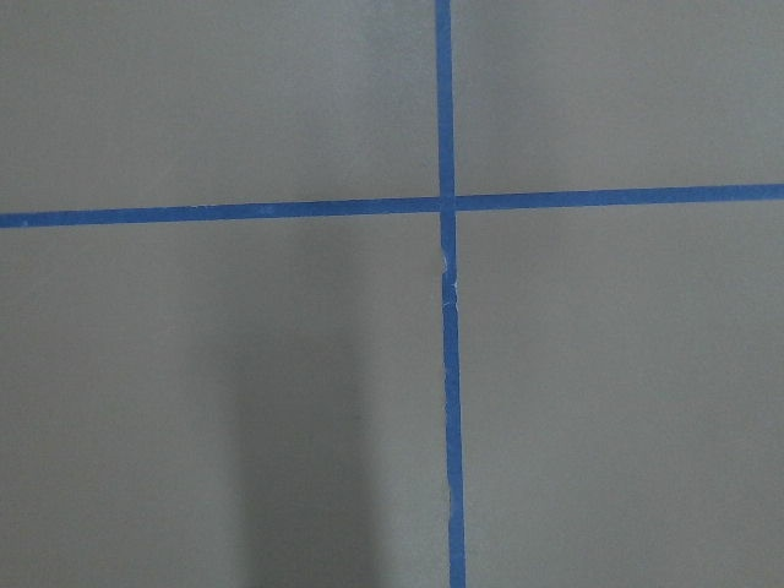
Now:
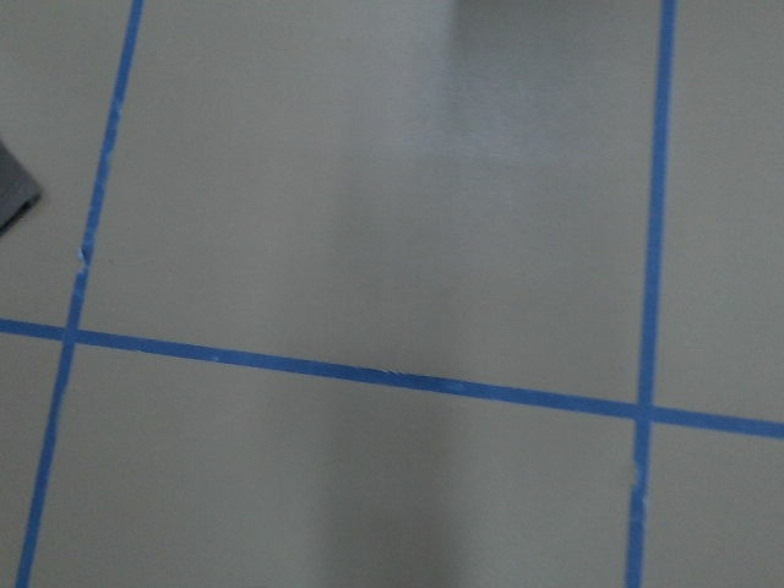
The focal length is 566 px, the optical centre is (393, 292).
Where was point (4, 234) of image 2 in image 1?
out of view
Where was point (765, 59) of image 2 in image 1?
out of view
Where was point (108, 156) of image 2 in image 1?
out of view
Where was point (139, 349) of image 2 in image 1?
out of view
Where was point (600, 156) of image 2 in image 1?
out of view
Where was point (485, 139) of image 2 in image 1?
out of view
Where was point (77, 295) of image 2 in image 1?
out of view
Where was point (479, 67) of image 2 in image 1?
out of view
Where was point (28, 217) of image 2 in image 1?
out of view
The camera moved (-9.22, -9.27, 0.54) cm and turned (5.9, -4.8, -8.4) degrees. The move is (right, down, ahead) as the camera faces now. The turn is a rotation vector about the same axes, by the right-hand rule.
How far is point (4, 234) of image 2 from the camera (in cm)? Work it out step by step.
In image 1: out of view, so can't triangulate
Estimated depth ≈ 43.1 cm
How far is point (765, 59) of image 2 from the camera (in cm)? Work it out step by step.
In image 1: out of view, so can't triangulate
Estimated depth ≈ 39.3 cm
